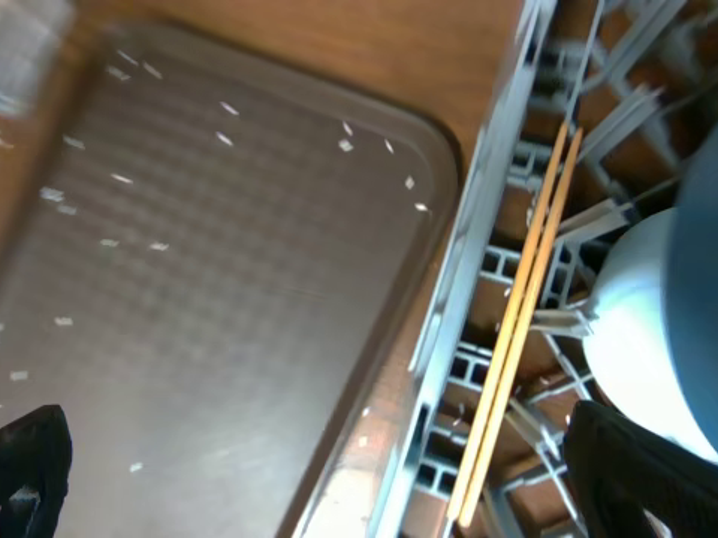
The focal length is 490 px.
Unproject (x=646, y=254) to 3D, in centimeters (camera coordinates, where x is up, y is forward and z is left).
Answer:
(0.6, 22.5, -12.7)

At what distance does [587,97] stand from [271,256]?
22.6 centimetres

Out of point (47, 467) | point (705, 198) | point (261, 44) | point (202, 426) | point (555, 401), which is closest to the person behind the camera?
point (47, 467)

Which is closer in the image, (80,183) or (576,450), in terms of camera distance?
(576,450)

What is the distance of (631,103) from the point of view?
235mm

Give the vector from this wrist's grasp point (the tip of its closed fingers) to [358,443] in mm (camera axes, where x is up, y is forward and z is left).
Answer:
(-79, 222, -7)

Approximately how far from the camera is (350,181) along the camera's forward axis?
33.2cm

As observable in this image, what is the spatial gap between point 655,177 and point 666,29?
91 mm

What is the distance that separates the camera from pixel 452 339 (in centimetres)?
22.0

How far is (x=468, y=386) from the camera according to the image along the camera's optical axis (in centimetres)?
29.9

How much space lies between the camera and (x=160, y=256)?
0.343 meters

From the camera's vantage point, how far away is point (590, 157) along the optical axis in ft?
0.990

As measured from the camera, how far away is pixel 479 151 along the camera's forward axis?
0.273m

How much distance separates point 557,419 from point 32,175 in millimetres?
416

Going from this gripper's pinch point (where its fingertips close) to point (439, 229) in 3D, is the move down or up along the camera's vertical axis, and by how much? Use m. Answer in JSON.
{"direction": "up", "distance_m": 0.060}

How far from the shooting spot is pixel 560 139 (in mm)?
302

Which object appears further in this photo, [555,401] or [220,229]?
[220,229]

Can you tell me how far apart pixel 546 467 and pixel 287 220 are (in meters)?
0.222

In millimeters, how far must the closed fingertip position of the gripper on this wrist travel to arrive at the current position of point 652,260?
190

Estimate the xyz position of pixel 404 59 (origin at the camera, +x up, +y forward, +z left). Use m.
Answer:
(0.146, 0.340, -0.031)

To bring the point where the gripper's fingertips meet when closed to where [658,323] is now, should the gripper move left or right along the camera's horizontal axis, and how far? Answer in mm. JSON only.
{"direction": "right", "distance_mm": 136}

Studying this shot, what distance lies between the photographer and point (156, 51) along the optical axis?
36.0 cm

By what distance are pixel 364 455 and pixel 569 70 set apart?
27.5 centimetres

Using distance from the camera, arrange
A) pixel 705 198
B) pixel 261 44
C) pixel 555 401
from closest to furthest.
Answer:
pixel 705 198
pixel 555 401
pixel 261 44

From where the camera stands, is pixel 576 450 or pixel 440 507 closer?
pixel 576 450

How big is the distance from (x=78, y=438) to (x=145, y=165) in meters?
0.207

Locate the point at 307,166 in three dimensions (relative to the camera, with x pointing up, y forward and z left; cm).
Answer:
(7.1, 33.7, 3.7)
